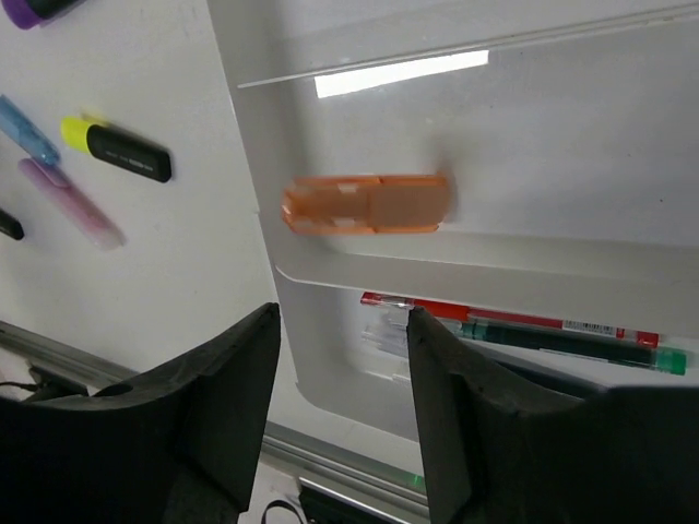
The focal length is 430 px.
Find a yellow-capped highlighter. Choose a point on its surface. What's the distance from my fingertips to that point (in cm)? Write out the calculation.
Where the fingertips would meet: pixel (342, 314), depth ≈ 14.9 cm
Yellow-capped highlighter: pixel (107, 144), depth ≈ 31.7 cm
Forward = object depth − fingertip depth = 31.7 − 14.9 = 16.8 cm
Right of the fingertips ≈ -18.2 cm
Down from the fingertips ≈ -10.4 cm
Straight-line distance = √(forward² + right² + down²) = √(16.8² + (-18.2)² + (-10.4)²) = 26.9 cm
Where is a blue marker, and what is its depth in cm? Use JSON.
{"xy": [20, 124], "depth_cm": 38.3}
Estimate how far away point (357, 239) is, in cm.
25.0
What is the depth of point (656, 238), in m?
0.171
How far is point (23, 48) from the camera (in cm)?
34.1
